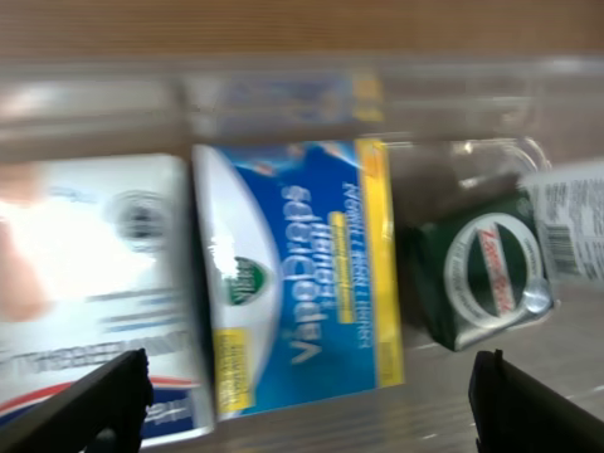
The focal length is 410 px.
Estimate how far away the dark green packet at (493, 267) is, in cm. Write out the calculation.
Real size ≈ 6.4 cm
Edge pixels: (417, 295), (539, 251)
Size in pixels = √((539 - 417)² + (295 - 251)²) = 130 px
Depth = focal length · real size / size in pixels = 410 · 6.4 / 130 = 20.2 cm
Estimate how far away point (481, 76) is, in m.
0.229
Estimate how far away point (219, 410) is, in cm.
16.2
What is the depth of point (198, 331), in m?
0.156
